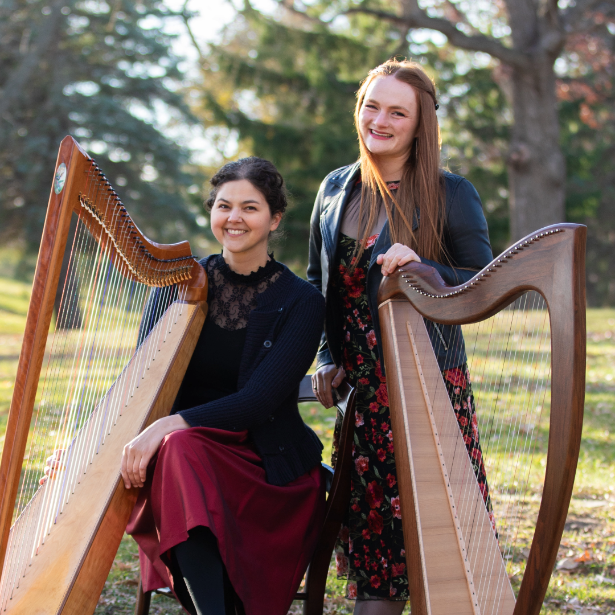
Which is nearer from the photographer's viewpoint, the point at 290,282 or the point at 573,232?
the point at 573,232

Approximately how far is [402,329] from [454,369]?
294 mm

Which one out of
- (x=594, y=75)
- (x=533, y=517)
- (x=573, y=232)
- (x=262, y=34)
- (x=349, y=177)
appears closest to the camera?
(x=573, y=232)

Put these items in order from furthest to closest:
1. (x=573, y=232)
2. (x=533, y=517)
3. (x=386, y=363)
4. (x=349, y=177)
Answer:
(x=533, y=517), (x=349, y=177), (x=386, y=363), (x=573, y=232)

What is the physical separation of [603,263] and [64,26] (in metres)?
16.9

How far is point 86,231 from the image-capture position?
1.94 m

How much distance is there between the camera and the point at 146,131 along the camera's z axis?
15109 mm

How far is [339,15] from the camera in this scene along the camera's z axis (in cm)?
1119

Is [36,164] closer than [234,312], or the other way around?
[234,312]

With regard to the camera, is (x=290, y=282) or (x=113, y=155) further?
(x=113, y=155)

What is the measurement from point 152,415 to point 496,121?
1588cm

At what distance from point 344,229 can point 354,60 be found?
41.3 feet

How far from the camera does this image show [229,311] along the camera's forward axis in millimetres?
2496

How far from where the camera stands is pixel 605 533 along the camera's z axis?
12.1ft

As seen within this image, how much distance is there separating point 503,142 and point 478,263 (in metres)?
15.4

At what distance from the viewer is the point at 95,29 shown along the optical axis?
15508 millimetres

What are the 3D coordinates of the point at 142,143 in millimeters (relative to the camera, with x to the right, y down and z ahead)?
(-3521, -3485, 15172)

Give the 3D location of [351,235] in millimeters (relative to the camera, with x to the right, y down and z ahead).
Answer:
(160, -261, 2586)

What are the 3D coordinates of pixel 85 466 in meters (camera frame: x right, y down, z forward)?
(-0.69, 0.49, 2.21)

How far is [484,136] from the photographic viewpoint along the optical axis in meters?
16.2

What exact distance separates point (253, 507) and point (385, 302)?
2.45 ft

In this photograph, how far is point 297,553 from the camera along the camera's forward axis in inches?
87.7

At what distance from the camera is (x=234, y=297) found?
8.25 feet
